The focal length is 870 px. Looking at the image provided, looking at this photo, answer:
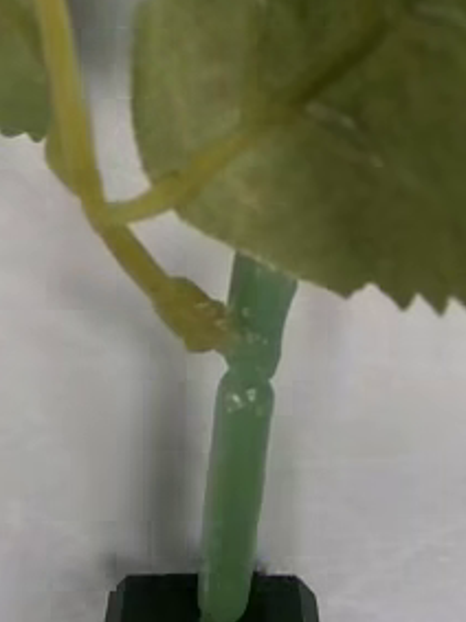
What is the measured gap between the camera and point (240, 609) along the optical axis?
4.15 inches

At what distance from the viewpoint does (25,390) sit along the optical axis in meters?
0.102

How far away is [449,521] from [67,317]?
0.055m

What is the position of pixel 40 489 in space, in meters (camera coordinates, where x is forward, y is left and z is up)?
(0.108, 0.023, -0.021)

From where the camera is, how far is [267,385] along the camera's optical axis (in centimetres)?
10.2

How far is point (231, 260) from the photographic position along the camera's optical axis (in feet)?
0.307

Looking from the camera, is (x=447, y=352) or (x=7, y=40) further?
(x=447, y=352)

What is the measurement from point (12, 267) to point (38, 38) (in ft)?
0.090

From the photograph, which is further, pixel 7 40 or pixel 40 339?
pixel 40 339

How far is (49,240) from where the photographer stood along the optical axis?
94 mm

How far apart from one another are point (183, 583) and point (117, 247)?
0.045 meters

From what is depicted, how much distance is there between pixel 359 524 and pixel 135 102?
0.203 ft

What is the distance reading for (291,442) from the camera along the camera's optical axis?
108 millimetres

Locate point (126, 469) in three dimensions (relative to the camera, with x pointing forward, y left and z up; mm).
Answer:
(108, 13, -19)

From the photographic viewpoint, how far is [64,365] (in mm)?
101

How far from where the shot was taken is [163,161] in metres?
0.084

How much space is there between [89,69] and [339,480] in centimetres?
5.9

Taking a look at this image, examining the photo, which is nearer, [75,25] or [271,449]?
[75,25]

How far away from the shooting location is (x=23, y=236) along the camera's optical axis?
9.4 cm

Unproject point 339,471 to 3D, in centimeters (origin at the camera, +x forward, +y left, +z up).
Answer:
(11.0, -1.3, -1.9)
